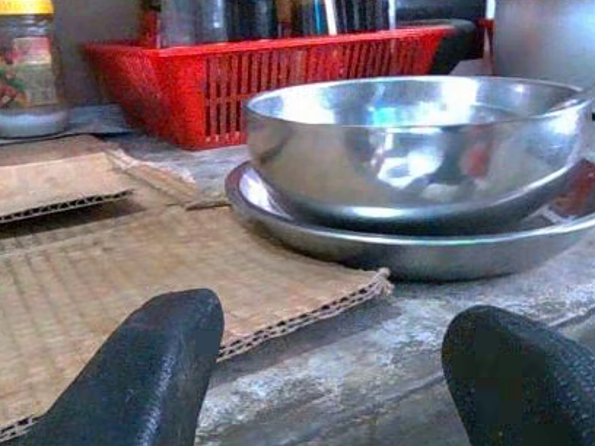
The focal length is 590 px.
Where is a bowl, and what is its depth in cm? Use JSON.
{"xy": [429, 155], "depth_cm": 19.8}
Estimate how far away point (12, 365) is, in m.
0.177
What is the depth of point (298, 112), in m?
0.288
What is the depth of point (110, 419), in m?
0.063
